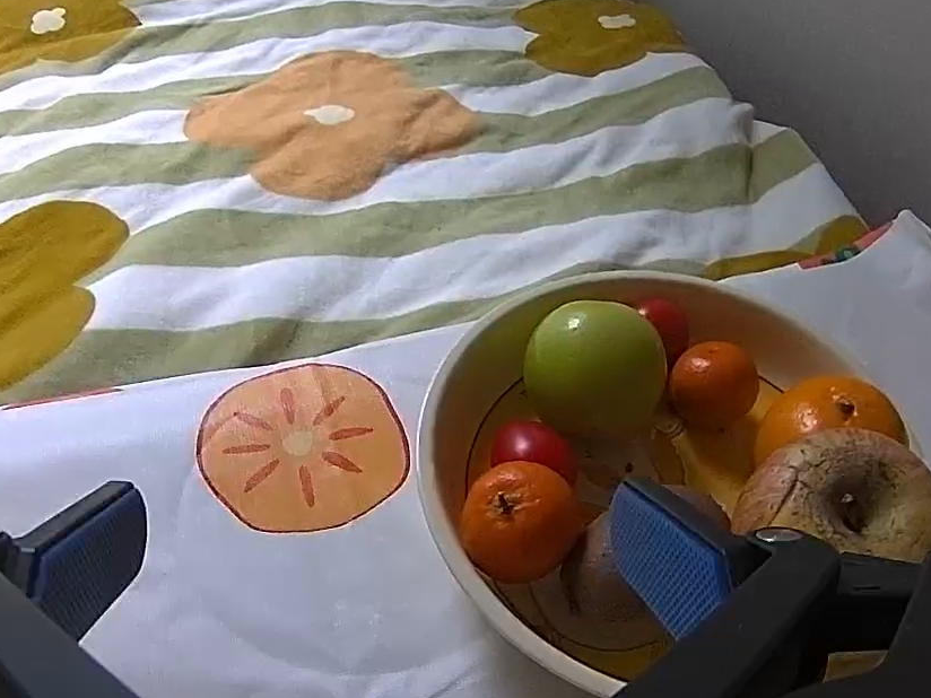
What's the grasp width for the small green apple?
A. 0.02 m
B. 0.09 m
C. 0.03 m
D. 0.05 m
D
Estimate the distance that separates the small green apple @ (595, 372) and the fruit-print white cloth @ (345, 626).
A. 0.13 m
B. 0.25 m
A
